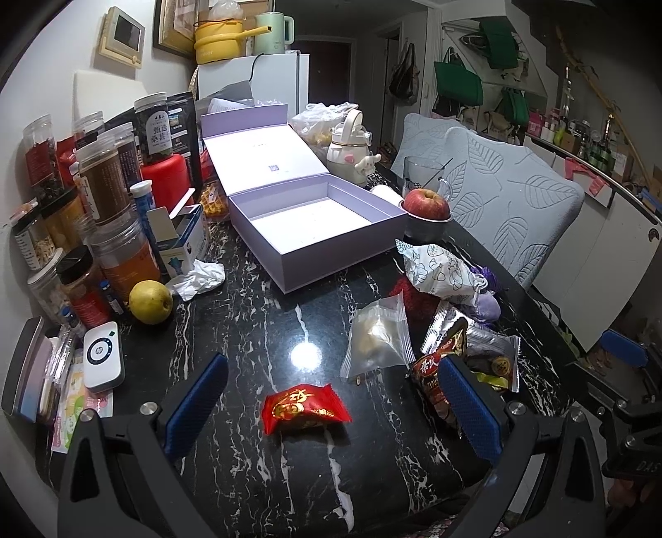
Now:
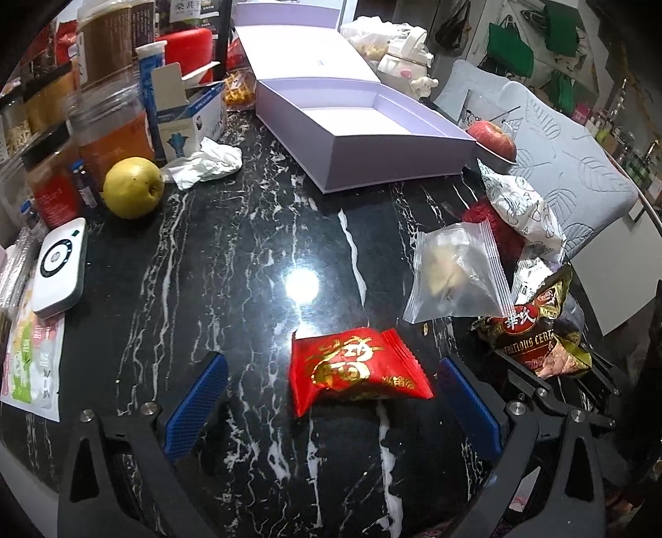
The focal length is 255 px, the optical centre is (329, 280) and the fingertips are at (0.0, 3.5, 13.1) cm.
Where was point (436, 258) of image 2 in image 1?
[360, 330]
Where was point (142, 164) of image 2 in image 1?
[155, 287]
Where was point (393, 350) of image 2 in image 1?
[321, 395]
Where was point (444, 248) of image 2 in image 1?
[363, 323]
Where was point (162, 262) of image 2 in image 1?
[181, 355]
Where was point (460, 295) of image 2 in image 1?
[383, 353]
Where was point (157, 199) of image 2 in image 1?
[169, 310]
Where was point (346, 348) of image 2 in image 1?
[291, 396]
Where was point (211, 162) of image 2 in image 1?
[203, 279]
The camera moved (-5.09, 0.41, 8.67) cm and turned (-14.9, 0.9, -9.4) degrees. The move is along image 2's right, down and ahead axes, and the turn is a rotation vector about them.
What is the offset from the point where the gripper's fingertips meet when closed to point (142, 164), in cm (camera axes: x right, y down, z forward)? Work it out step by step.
Match in image 1: (155, 287)
Lens distortion: too large to triangulate
Estimated depth ≈ 14.7 cm
Right of the camera ≈ -15.0 cm
Down from the camera ≈ -9.3 cm
From the fingertips = (right, down, depth) - fingertips = (-15.0, -9.3, 14.7) - (0.0, 3.5, 13.1) = (-15.0, -12.8, 1.6) cm
If I closed now, would that point be between the fingertips? no
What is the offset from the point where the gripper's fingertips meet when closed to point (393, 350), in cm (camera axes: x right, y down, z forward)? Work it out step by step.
Match in image 1: (321, 395)
Lens distortion: small
Without the rotation = (321, 395) rotated by (14.9, -0.9, 9.4) degrees = (306, 320)
Disparity in x = 306 - 393 = -87 px
Pixels from centre = 306 - 329 = -23 px
Depth = (focal length · move right - pixels from centre · move ahead) / disparity = (255 · (-5.09) - (-23) · 8.67) / (-87) = (-1297.95 - (-199.41)) / (-87) = -1098.54 / (-87) = 12.6 cm
Right of the camera ≈ 3.3 cm
Down from the camera ≈ 3.7 cm
From the fingertips = (right, down, depth) - fingertips = (3.3, 3.7, 12.6) - (0.0, 3.5, 13.1) = (3.3, 0.2, -0.5) cm
If I closed now, would that point be between the fingertips? maybe
